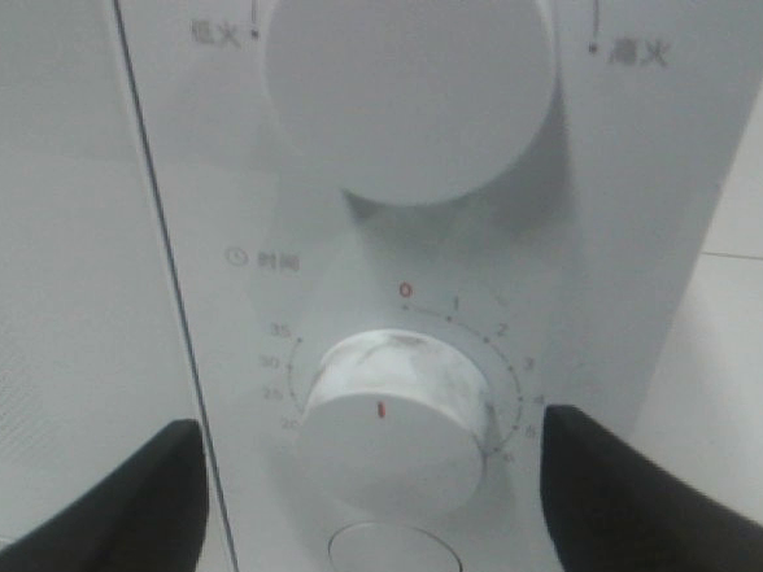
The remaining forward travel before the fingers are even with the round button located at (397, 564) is 3.6 cm.
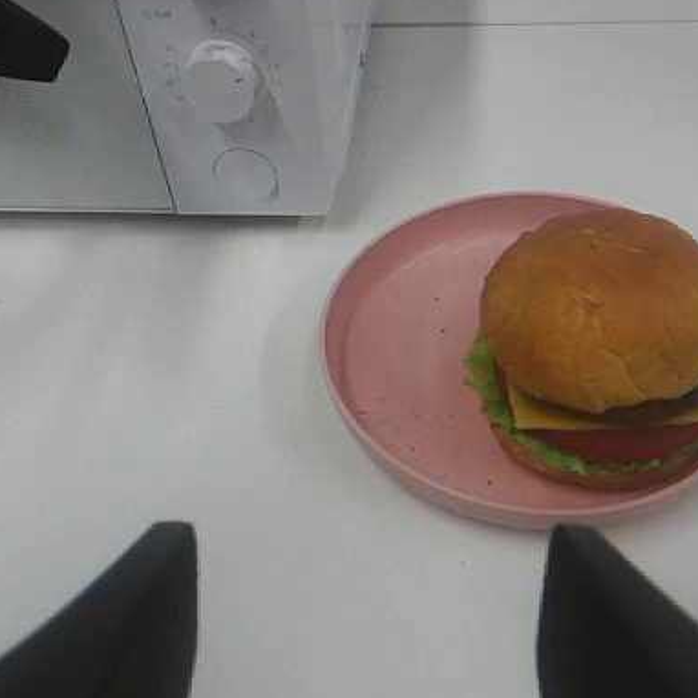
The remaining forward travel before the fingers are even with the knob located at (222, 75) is 35.9 cm.
